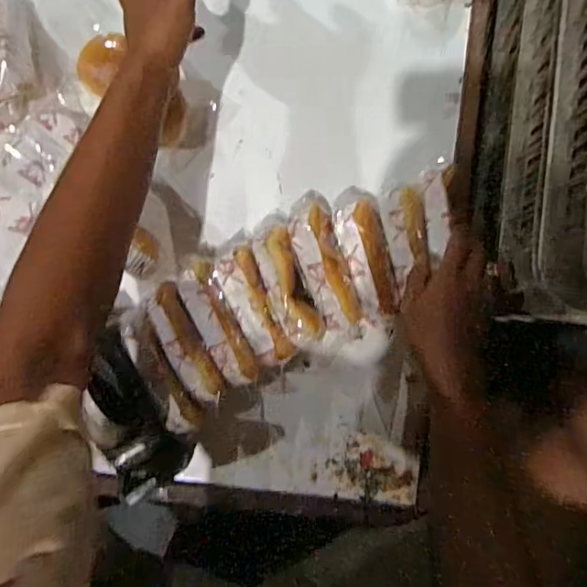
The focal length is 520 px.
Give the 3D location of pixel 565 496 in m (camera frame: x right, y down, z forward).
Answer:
(0.240, 0.180, 0.465)

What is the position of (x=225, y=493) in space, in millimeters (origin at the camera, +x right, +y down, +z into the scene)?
(-78, 230, 602)

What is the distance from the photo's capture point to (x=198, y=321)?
55.1 centimetres

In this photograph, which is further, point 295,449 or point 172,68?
point 295,449

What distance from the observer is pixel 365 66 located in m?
0.60

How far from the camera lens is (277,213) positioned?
603mm

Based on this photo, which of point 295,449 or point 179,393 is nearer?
point 179,393

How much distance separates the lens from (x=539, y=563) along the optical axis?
0.46 m

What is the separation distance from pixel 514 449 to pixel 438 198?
25.9 centimetres

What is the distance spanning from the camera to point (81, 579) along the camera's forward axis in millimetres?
278

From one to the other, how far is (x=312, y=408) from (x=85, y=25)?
54.2 cm

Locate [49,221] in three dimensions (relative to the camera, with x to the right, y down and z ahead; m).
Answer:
(-0.179, -0.053, 0.377)

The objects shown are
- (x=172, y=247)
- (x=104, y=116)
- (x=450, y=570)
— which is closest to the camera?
(x=104, y=116)

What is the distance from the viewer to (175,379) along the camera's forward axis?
0.55 metres

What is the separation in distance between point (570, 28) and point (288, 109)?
293mm

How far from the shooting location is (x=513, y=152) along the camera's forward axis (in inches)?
21.38

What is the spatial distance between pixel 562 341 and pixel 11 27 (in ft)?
2.12

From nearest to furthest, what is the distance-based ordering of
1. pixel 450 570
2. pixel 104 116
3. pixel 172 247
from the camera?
pixel 104 116 < pixel 450 570 < pixel 172 247

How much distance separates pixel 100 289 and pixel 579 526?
44.5 centimetres

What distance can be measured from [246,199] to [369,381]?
259mm

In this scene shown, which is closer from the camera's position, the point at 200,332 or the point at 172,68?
the point at 172,68

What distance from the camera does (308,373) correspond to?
0.61 m

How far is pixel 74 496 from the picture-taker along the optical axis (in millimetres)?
286
